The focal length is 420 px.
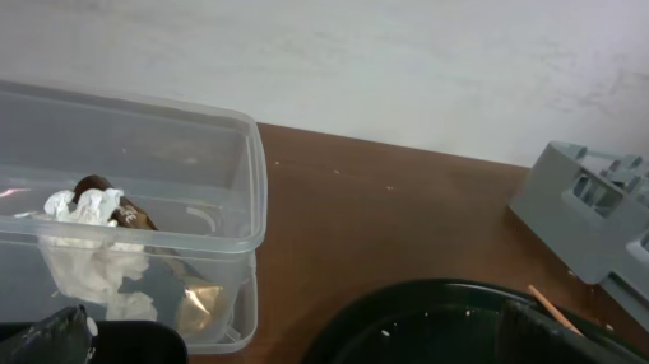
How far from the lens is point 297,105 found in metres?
0.616

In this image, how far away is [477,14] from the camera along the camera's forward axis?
59.2 cm

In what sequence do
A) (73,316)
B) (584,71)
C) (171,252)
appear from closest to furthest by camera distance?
(73,316), (171,252), (584,71)

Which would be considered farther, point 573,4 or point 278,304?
point 573,4

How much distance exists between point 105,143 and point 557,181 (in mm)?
513

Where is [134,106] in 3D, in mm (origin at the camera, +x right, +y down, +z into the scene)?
(-162, -65, 342)

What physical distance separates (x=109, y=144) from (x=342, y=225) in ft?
0.800

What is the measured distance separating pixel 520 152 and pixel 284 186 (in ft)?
1.535

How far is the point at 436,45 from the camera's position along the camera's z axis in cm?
60.7

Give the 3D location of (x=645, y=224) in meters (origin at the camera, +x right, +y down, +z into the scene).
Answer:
(0.317, 0.042, 0.428)

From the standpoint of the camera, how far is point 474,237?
501 millimetres

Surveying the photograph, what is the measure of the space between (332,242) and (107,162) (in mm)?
227

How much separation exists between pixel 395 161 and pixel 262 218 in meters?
0.427

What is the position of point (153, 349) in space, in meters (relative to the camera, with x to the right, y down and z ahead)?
(-0.098, 0.096, 0.229)

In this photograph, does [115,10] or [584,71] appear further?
[584,71]

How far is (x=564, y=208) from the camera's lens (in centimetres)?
51.0

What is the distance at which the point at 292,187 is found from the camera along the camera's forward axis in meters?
0.485

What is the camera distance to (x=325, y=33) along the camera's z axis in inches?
22.34

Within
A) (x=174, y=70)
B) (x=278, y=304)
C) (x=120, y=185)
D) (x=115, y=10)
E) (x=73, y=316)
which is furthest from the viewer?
(x=174, y=70)

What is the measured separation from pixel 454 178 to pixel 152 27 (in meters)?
0.472

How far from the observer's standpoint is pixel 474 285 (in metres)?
0.382

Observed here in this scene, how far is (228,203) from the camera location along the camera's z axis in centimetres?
39.5

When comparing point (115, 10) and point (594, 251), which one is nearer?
point (594, 251)
